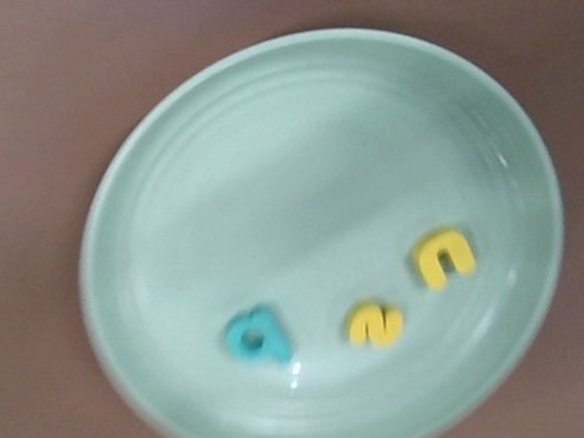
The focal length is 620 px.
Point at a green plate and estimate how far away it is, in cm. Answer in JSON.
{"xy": [253, 184], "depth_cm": 26.0}
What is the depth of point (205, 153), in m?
0.252
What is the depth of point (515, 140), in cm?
23.9
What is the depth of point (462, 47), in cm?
24.4
